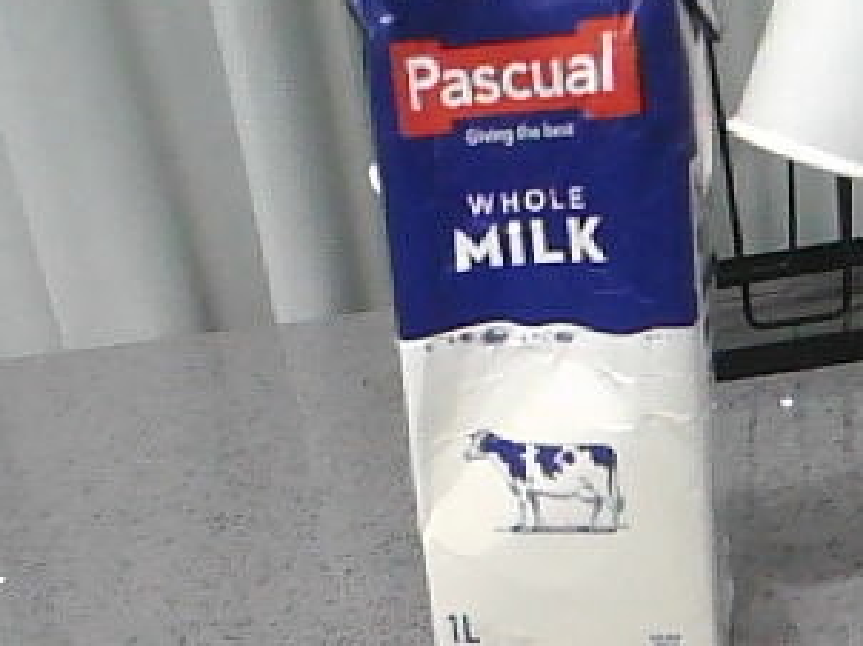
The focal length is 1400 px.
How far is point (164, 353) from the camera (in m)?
0.750
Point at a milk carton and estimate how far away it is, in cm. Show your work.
Position in the image: (532, 21)
Edges: (397, 316), (703, 308)
Size in pixels = sqrt((703 - 397)**2 + (316 - 308)**2) = 306 px
True size ~ 7.1 cm
Distance = focal length * true size / size in pixels = 1400 * 7.1 / 306 = 32.5 cm
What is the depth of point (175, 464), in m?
0.602
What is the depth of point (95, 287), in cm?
76.2
